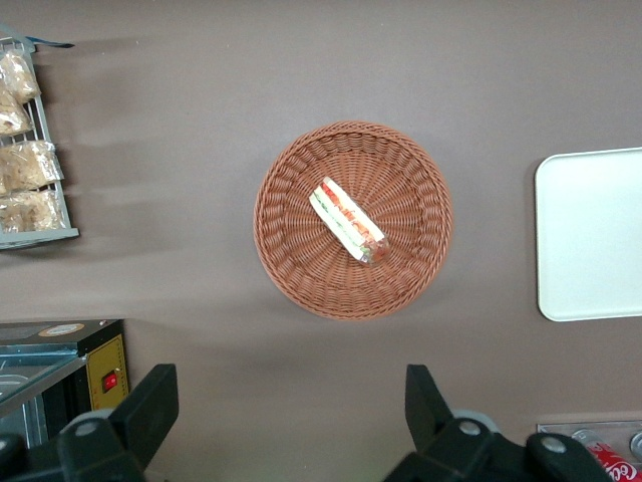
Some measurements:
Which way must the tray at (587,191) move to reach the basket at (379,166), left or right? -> Left
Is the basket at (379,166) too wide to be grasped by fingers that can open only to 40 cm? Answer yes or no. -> No
